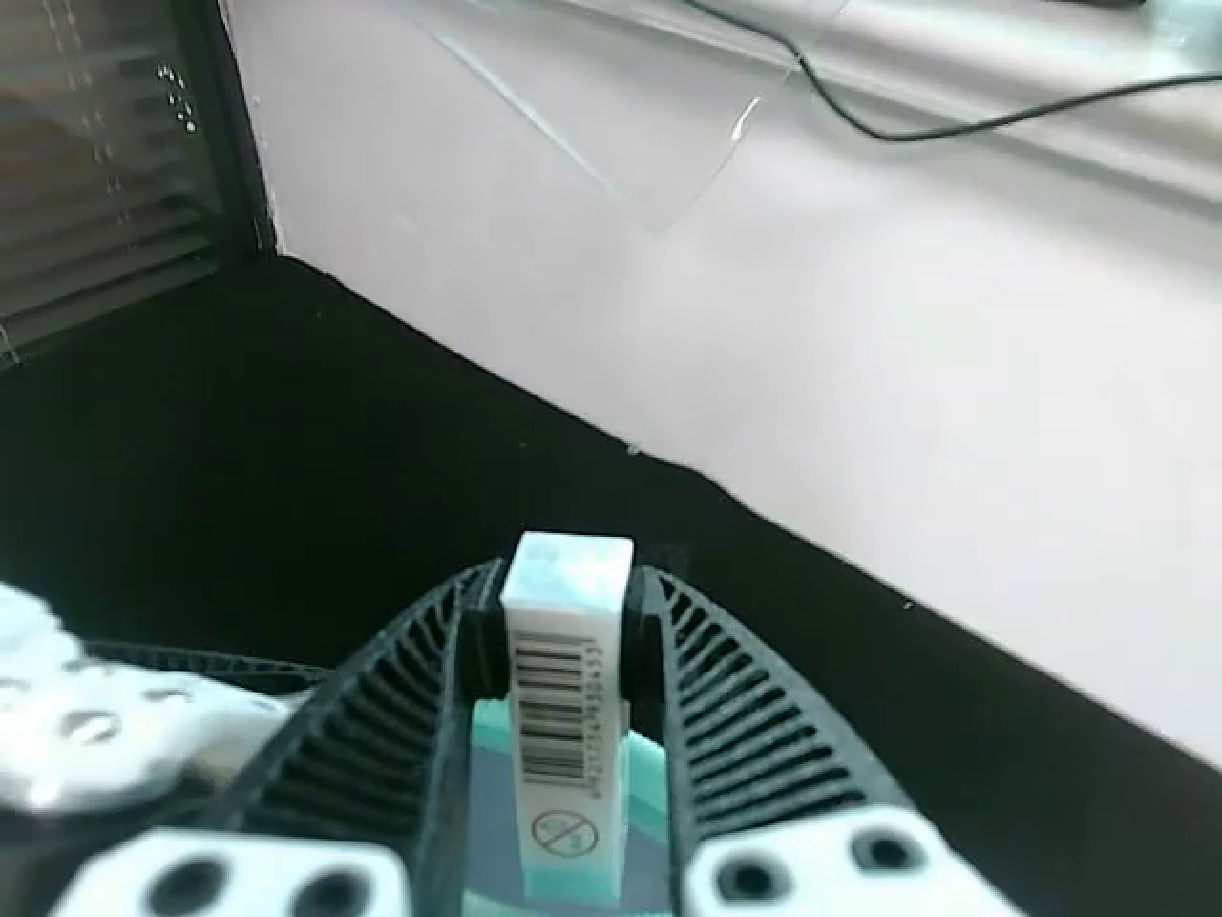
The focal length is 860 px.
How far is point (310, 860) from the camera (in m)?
0.074
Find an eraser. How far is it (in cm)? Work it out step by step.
Pixel: (566, 673)
Edges: (511, 715), (627, 719)
Apparent span = √((627 - 511)² + (719 - 715)²) = 116 px
True span ≈ 1.8 cm
Distance = focal length · true span / apparent span = 860 · 1.8 / 116 = 13.3 cm
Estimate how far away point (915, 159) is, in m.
0.339
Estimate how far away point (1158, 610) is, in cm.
37.5
